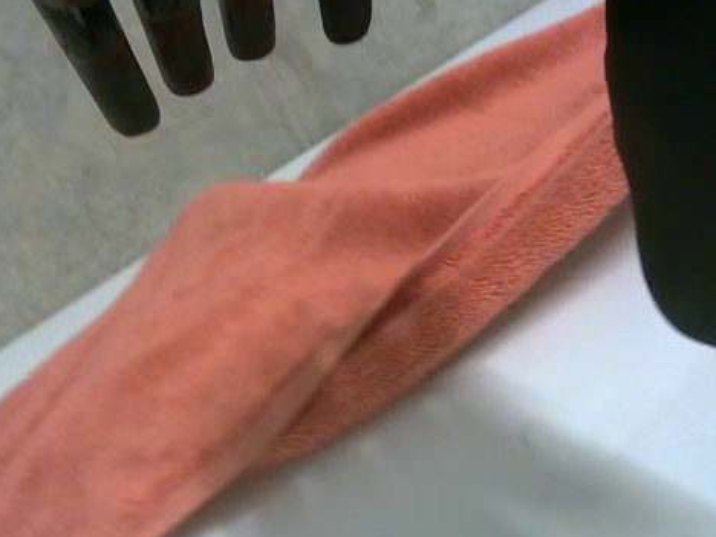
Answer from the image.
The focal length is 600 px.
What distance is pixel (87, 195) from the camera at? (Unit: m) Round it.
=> 0.58 m
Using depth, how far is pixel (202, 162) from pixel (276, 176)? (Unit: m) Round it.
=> 0.08 m
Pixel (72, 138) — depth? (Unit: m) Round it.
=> 0.57 m
